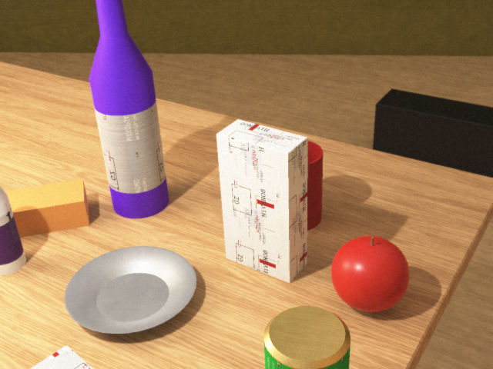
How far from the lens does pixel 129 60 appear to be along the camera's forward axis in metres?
0.744

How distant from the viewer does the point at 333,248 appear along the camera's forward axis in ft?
2.525

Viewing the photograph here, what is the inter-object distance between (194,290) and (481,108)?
225.9 cm

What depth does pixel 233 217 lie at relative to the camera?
2.365 ft

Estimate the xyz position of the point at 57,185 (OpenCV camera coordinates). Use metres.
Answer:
(-0.250, 0.002, 0.848)

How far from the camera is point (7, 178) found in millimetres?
945

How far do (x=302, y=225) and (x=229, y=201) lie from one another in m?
0.084

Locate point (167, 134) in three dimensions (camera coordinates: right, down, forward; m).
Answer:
(-0.128, -0.081, 1.042)

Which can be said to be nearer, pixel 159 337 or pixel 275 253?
pixel 159 337

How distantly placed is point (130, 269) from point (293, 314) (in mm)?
294

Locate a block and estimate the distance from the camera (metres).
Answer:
(49, 207), 0.806 metres

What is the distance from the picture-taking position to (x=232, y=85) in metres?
3.561

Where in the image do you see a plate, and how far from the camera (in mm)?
[130, 290], 716 mm

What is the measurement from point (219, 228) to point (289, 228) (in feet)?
0.514

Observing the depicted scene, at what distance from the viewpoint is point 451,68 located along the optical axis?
3.634 metres

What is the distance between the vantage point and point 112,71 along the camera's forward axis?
0.741m

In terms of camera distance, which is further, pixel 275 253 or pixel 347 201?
pixel 347 201

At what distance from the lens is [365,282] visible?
2.078 feet

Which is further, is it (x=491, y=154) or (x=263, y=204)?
(x=491, y=154)
